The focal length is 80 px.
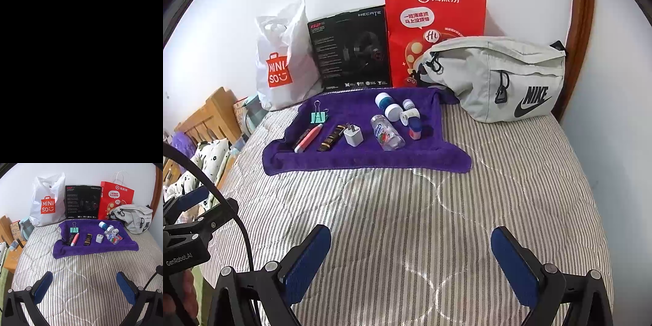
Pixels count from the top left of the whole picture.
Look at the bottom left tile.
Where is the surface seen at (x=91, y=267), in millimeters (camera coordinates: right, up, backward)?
(37, -81, -267)

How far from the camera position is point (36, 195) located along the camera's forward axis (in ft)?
1.050

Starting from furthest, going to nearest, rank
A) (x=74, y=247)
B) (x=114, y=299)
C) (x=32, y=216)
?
1. (x=32, y=216)
2. (x=74, y=247)
3. (x=114, y=299)

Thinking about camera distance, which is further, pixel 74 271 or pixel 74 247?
pixel 74 247

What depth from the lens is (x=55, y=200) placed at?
1.145ft

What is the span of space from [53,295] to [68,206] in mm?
470

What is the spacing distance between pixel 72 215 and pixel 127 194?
39.7cm

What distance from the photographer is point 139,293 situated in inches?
2.00

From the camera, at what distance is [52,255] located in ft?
0.923

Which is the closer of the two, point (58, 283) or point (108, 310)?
point (108, 310)

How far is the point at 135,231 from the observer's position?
394 mm

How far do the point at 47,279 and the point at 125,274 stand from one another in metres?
0.267

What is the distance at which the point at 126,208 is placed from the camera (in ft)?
1.143

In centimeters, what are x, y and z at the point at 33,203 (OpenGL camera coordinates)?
(-29.4, 25.5, -34.9)

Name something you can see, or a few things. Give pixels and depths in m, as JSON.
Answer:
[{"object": "purple towel", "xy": [94, 248], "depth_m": 0.291}, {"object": "clip", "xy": [74, 229], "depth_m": 0.390}, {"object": "bed", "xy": [85, 275], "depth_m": 0.244}]

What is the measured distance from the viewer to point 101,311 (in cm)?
15.5

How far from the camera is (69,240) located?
34.0 centimetres

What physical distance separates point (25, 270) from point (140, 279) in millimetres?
470
